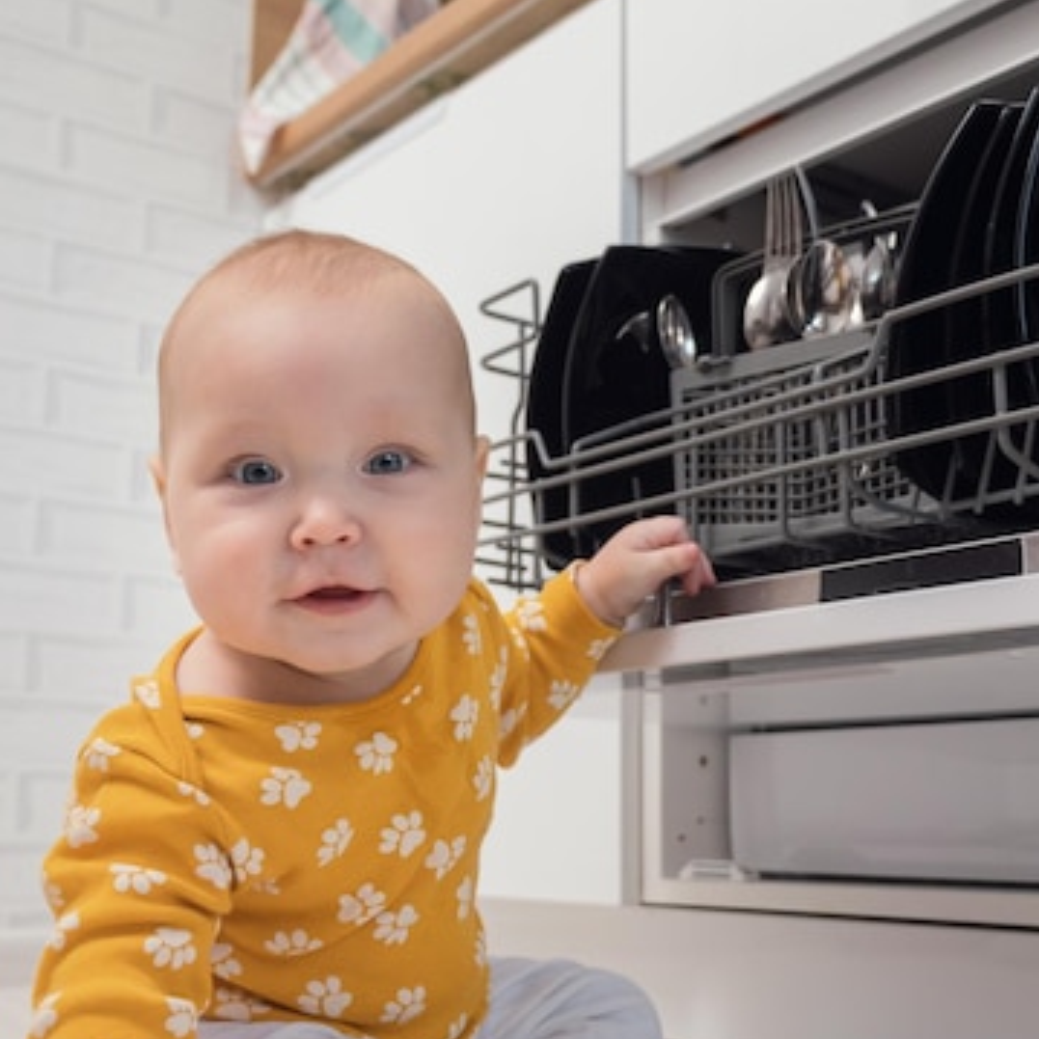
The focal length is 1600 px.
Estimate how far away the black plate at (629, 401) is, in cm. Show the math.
Opposite edges: (664, 247), (586, 555)
Physical span ~ 20.8 cm
Apparent span = sqrt((664 - 586)**2 + (555 - 247)**2) = 318 px
Depth = focal length * physical span / apparent span = 1600 * 20.8 / 318 = 104.7 cm
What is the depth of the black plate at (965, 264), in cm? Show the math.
Opposite edges: (966, 113), (953, 503)
Physical span ~ 18.9 cm
Apparent span = sqrt((966 - 953)**2 + (503 - 113)**2) = 390 px
Depth = focal length * physical span / apparent span = 1600 * 18.9 / 390 = 77.5 cm
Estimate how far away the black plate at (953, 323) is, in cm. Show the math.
Opposite edges: (973, 107), (941, 499)
Physical span ~ 19.1 cm
Apparent span = sqrt((973 - 941)**2 + (499 - 107)**2) = 393 px
Depth = focal length * physical span / apparent span = 1600 * 19.1 / 393 = 77.8 cm
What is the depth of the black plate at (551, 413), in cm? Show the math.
Opposite edges: (574, 261), (551, 569)
Physical span ~ 20.7 cm
Apparent span = sqrt((574 - 551)**2 + (569 - 261)**2) = 309 px
Depth = focal length * physical span / apparent span = 1600 * 20.7 / 309 = 107.2 cm
